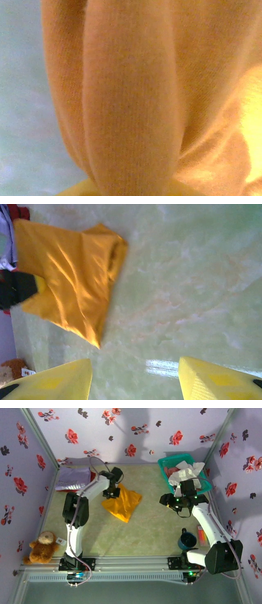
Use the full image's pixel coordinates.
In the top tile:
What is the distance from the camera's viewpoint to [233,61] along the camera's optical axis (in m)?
0.130

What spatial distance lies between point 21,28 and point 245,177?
8.18 inches

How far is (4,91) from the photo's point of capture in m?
0.154

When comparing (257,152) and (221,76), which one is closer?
(221,76)

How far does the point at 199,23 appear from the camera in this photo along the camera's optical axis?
129mm

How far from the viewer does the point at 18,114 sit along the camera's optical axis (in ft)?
0.517

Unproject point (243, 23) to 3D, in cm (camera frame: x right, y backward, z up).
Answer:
(7.2, -13.1, 4.8)

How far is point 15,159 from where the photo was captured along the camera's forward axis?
167mm

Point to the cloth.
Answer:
(133, 86)

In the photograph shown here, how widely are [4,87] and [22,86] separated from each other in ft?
0.048

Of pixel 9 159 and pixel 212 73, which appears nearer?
pixel 212 73

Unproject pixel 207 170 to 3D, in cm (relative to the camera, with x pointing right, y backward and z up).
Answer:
(6.1, -15.6, -5.8)

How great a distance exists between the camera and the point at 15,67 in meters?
0.149

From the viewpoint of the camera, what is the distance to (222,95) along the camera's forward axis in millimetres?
132

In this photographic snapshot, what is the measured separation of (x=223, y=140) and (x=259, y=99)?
1.61 inches

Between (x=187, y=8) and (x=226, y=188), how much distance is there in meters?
0.141

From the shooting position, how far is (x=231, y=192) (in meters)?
0.162
